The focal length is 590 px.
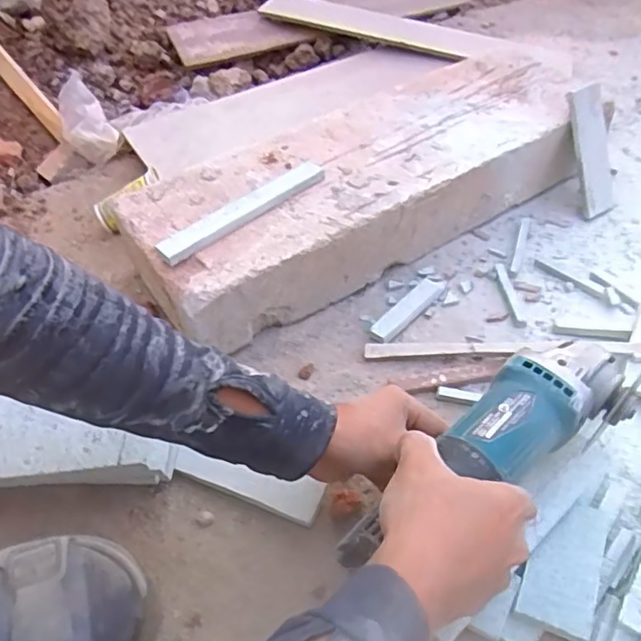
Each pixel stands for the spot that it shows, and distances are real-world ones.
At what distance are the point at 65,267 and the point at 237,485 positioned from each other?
0.808 ft

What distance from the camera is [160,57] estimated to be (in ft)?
3.31

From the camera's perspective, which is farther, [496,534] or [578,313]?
[578,313]

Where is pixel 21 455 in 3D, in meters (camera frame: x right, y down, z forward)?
(-0.250, 0.113, 0.491)

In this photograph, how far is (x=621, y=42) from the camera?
3.564 ft

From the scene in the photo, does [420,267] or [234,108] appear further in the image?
[234,108]

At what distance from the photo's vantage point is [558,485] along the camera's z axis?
1.490ft

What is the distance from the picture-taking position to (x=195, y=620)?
445 millimetres

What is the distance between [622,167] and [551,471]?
22.17 inches

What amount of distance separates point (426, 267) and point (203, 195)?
0.27 m

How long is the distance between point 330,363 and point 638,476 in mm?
297

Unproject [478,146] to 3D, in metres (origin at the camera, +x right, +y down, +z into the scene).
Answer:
(0.182, -0.201, 0.680)

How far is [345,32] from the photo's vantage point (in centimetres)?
105.8

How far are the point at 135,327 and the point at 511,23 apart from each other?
107.9cm

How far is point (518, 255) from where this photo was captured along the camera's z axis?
0.70 metres

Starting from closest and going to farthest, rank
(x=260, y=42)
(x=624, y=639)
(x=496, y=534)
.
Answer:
(x=496, y=534) → (x=624, y=639) → (x=260, y=42)

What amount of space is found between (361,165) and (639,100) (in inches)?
23.14

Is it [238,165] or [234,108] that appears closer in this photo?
[238,165]

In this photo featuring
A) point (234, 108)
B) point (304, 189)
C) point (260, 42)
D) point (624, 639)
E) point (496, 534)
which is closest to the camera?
point (496, 534)

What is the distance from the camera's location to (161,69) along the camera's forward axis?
3.296 ft

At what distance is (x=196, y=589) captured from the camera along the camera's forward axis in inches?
18.18

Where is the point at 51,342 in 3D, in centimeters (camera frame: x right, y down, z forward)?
(-15.1, 1.2, 33.1)

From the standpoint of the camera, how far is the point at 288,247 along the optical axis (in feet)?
1.89
